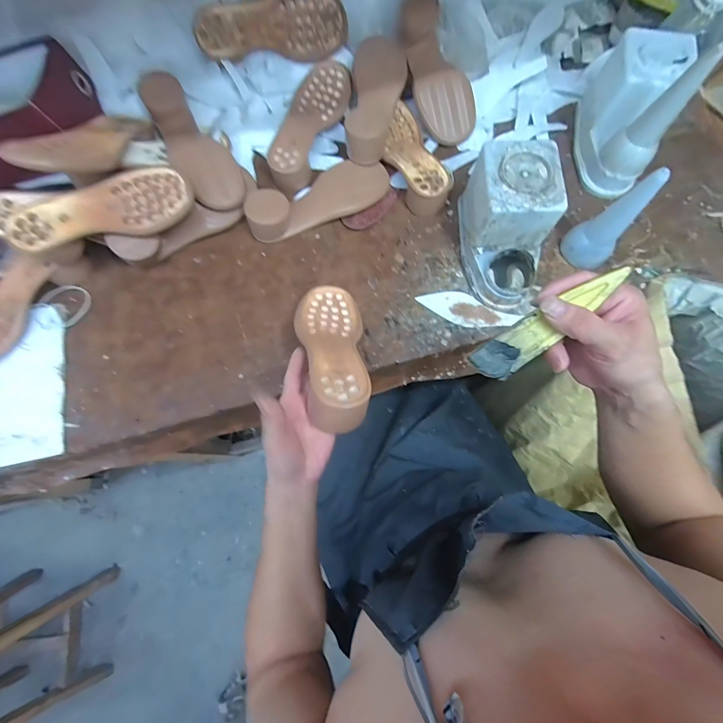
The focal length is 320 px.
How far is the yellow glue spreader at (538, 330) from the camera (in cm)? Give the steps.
Opposite edges: (479, 371), (630, 267)
Real size ≈ 14.9 cm
Size in the image = √((630 − 479)² + (371 − 267)²) = 183 px
Distance from the camera = focal length × real size / size in the image = 320 × 14.9 / 183 = 26.1 cm
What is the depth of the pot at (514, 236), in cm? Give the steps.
Opposite edges: (550, 140), (486, 305)
Real size ≈ 25.4 cm
Size in the image = √((550 − 486)² + (305 − 140)²) = 177 px
Distance from the camera = focal length × real size / size in the image = 320 × 25.4 / 177 = 45.9 cm
